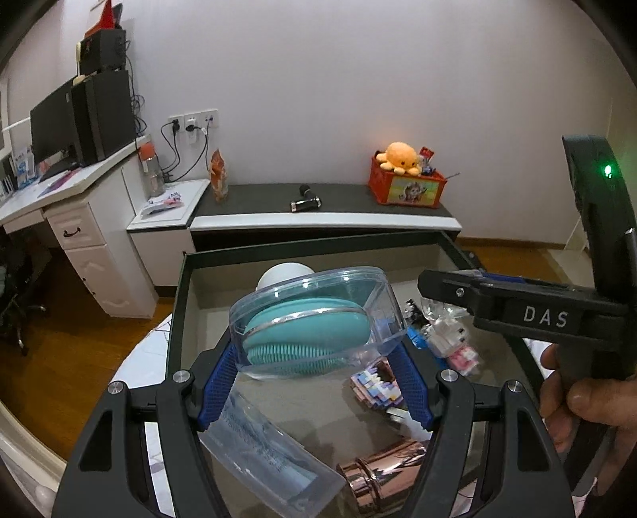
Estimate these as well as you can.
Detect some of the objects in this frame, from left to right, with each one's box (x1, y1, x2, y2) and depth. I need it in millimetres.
- teal silicone brush: [243, 297, 371, 376]; 83 mm
- white round object: [256, 262, 315, 290]; 177 mm
- red toy box: [368, 151, 447, 208]; 998 mm
- orange octopus plush: [376, 142, 422, 176]; 919 mm

